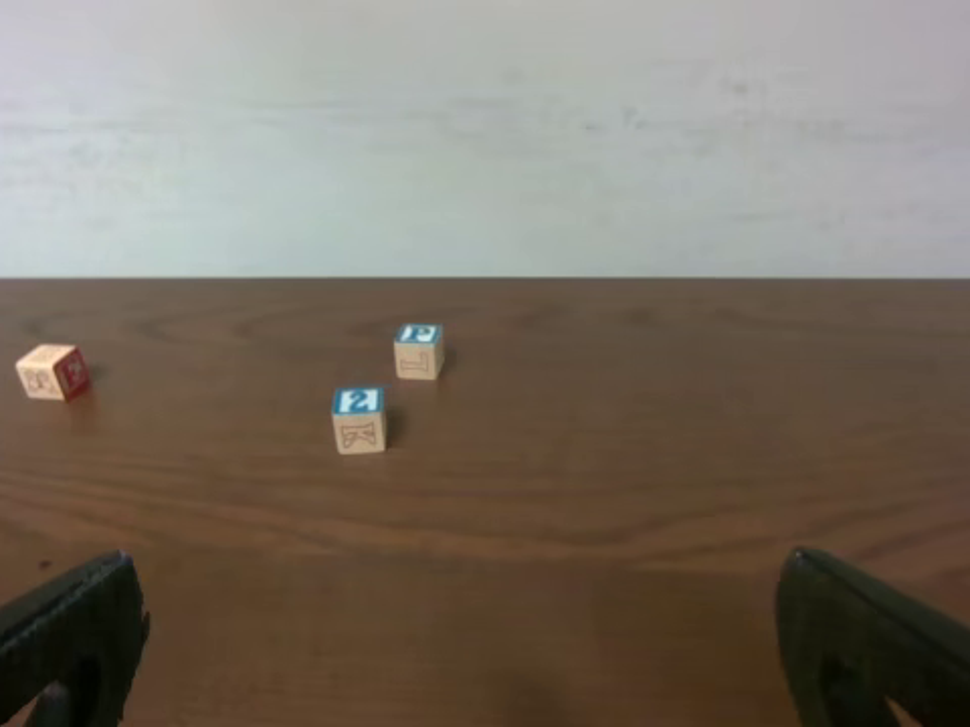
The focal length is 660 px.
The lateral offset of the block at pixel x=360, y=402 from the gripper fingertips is 5.7 centimetres to the left.
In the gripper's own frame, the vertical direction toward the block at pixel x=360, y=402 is down.
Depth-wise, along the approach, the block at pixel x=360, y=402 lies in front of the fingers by 28.3 centimetres.
